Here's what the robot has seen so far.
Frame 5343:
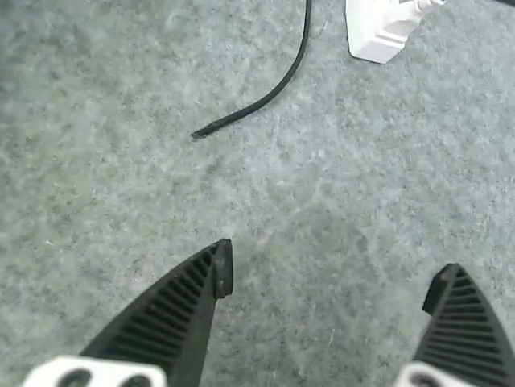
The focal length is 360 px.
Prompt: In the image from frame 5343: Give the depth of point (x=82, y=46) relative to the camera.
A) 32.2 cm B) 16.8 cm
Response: B

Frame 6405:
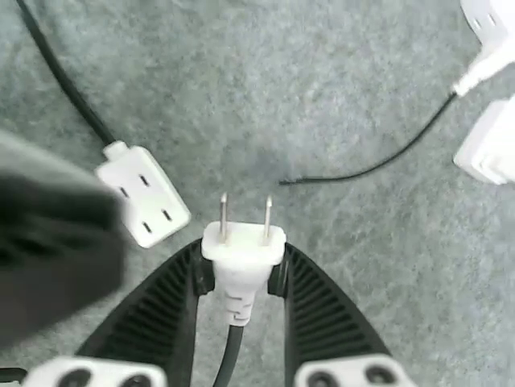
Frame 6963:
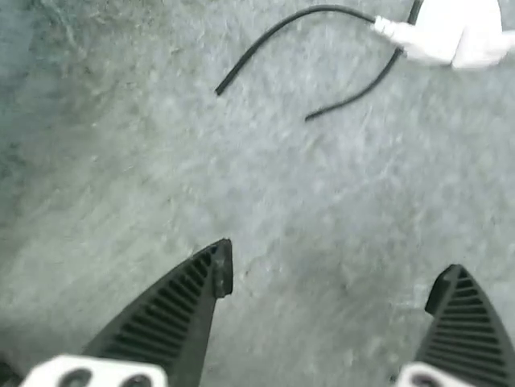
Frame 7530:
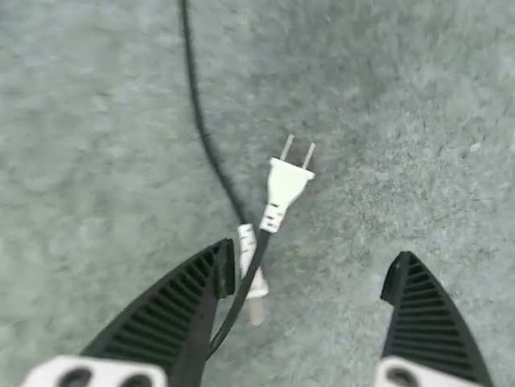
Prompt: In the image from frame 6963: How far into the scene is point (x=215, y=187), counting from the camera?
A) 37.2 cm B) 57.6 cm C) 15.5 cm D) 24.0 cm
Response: D

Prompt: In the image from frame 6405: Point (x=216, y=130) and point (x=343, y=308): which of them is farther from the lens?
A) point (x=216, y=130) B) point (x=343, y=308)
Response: A

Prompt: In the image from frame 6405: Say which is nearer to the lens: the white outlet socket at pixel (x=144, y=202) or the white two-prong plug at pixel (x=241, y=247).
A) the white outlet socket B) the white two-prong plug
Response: B

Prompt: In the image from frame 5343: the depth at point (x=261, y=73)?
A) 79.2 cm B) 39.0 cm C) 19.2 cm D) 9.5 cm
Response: C

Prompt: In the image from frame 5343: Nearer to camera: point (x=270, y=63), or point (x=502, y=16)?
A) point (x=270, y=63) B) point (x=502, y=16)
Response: A

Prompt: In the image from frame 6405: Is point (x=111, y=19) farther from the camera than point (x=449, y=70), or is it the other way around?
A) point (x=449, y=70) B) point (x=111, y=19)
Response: A

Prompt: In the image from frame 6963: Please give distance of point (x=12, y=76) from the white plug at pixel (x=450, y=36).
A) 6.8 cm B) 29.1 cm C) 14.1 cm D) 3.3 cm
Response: B

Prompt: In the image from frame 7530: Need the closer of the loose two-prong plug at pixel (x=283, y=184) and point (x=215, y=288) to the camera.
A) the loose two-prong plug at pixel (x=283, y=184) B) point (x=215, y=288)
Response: B

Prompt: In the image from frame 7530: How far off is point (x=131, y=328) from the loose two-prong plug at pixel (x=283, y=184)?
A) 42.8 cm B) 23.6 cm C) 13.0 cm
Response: C

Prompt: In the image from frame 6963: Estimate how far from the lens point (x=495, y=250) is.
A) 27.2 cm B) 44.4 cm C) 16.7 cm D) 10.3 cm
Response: A

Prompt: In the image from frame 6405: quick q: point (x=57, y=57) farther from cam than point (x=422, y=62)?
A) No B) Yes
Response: A

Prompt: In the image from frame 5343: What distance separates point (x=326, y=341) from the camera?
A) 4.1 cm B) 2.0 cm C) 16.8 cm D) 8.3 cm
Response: C

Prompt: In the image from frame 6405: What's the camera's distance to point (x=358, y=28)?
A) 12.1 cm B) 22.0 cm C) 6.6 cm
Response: B

